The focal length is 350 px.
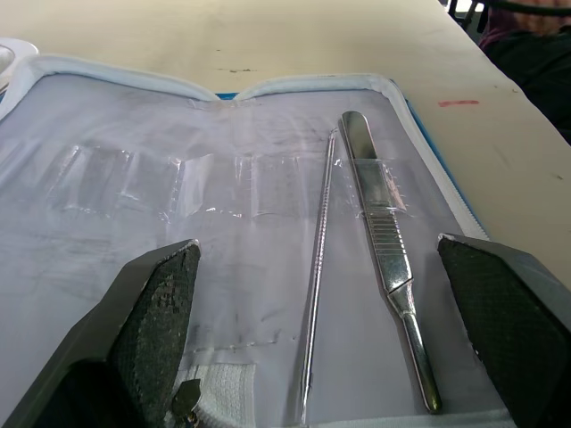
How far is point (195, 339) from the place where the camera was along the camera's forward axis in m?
0.086

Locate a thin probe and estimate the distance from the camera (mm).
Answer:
(316, 295), 94 mm

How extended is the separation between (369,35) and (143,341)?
0.806 ft

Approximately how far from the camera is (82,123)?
14.5 centimetres

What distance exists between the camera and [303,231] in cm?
10.8

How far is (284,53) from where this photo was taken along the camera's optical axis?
0.707ft

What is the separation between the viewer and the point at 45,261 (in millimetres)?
98

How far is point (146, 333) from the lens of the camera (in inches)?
2.49

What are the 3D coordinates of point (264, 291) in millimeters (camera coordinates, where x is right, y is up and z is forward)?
(-6, -21, 95)

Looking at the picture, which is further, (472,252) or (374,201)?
(374,201)

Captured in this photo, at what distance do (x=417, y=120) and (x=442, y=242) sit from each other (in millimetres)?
78

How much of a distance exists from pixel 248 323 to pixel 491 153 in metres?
0.118

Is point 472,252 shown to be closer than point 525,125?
Yes

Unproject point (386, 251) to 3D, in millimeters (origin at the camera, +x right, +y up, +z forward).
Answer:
(29, -12, 102)

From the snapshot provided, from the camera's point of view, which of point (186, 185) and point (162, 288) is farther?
point (186, 185)

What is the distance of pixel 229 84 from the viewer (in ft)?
0.600

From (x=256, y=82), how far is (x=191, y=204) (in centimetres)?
9.8

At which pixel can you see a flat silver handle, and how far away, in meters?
(384, 266), 0.098 meters

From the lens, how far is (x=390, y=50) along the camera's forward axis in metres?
0.222
